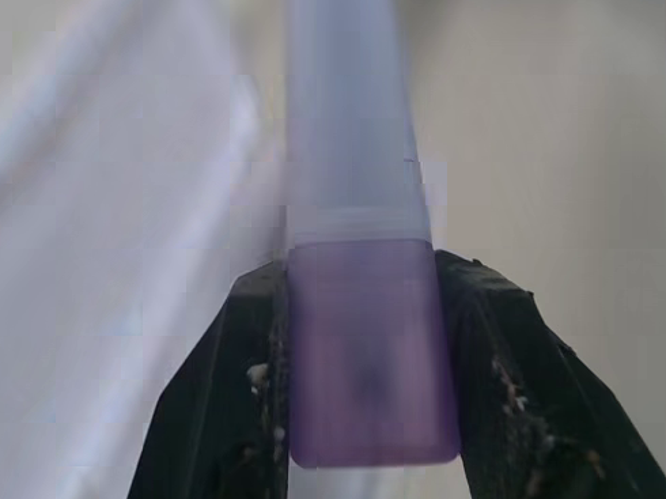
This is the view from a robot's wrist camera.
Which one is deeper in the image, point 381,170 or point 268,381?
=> Point 381,170.
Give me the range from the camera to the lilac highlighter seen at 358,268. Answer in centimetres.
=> 9.0 centimetres.
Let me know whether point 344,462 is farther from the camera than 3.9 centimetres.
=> Yes.
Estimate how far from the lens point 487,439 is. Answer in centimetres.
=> 7.4 centimetres.
